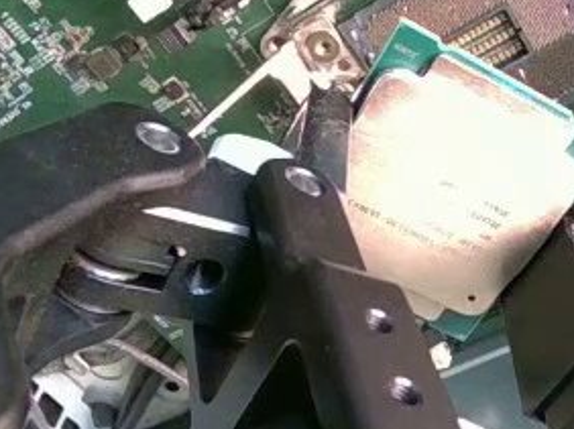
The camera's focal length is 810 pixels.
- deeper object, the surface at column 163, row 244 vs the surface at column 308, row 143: the surface at column 308, row 143
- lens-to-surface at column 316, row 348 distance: 8.0 cm
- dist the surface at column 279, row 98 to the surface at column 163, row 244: 13.0 cm
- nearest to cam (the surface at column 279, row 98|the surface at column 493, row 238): the surface at column 493, row 238
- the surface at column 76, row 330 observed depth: 10.2 cm
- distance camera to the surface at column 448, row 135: 13.7 cm
